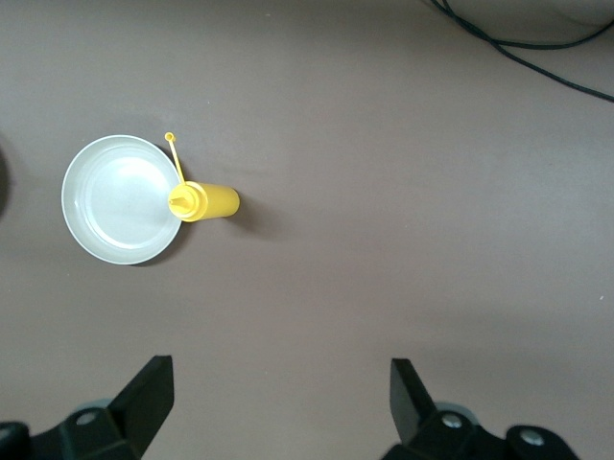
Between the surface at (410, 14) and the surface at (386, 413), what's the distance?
23.5 in
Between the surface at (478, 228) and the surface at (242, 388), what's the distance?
17.3 in
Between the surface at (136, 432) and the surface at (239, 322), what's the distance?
18.7 in
